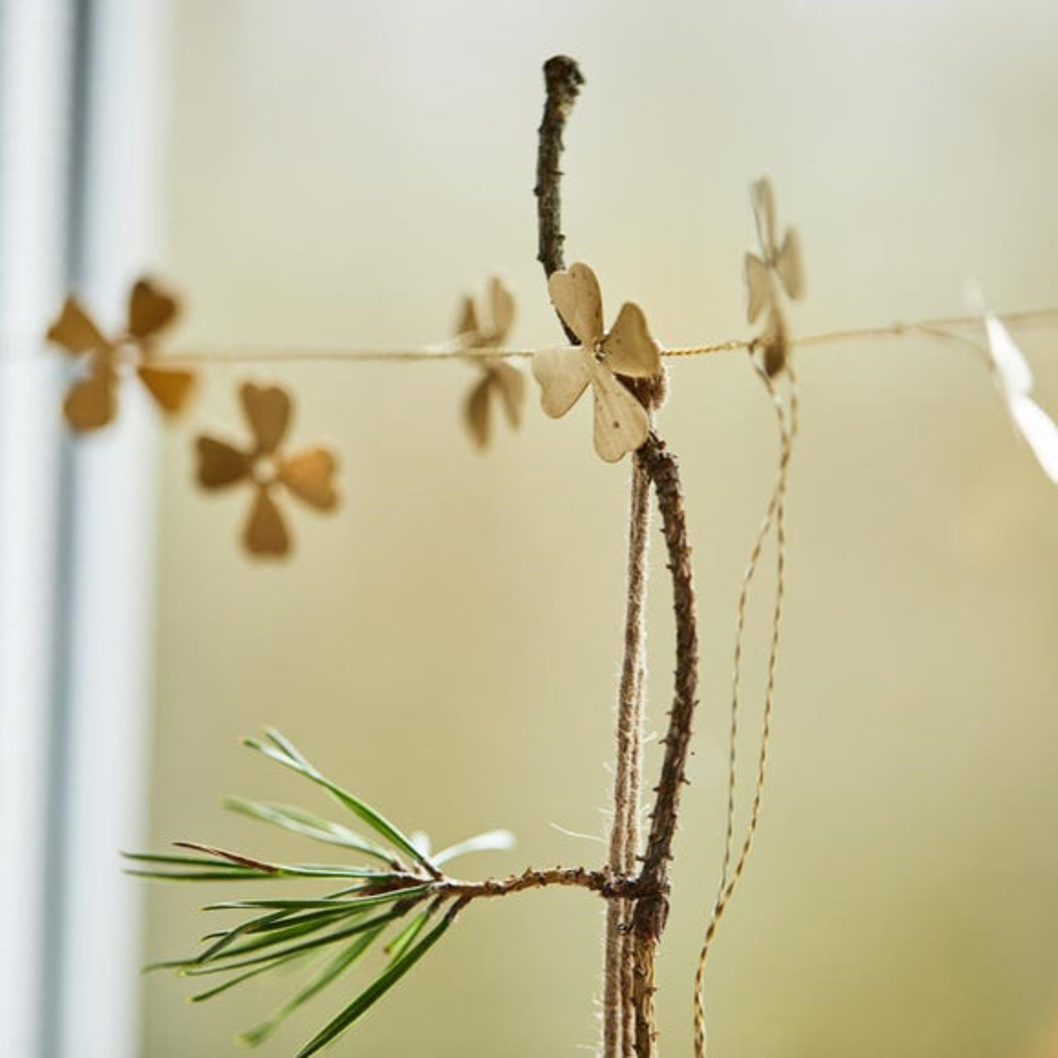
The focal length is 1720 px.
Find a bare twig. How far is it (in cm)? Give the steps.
Position in the image: (548, 165)
Edges: (559, 55), (566, 336)
Size in pixels = √((566 − 559)² + (336 − 55)²) = 281 px
Real size ≈ 5.4 cm
Distance from the camera = focal length × real size ÷ size in pixels = 1720 × 5.4 ÷ 281 = 33.1 cm
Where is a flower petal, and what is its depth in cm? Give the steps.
Position in the image: (615, 416)
Edges: (602, 363), (624, 455)
Size in pixels = √((624 − 602)² + (455 − 363)²) = 95 px
Real size ≈ 1.7 cm
Distance from the camera = focal length × real size ÷ size in pixels = 1720 × 1.7 ÷ 95 = 30.8 cm
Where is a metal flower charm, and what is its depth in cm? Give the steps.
Position in the image: (597, 363)
Edges: (573, 265), (621, 456)
Size in pixels = √((621 − 573)² + (456 − 265)²) = 197 px
Real size ≈ 3.5 cm
Distance from the camera = focal length × real size ÷ size in pixels = 1720 × 3.5 ÷ 197 = 30.6 cm
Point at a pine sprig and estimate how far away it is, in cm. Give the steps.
Position in the image: (327, 914)
Edges: (148, 969), (509, 845)
Size in pixels = √((509 − 148)² + (969 − 845)²) = 382 px
Real size ≈ 7.1 cm
Distance from the camera = focal length × real size ÷ size in pixels = 1720 × 7.1 ÷ 382 = 32.0 cm
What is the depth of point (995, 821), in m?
0.49
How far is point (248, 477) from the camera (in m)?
0.46
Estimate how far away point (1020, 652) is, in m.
0.49
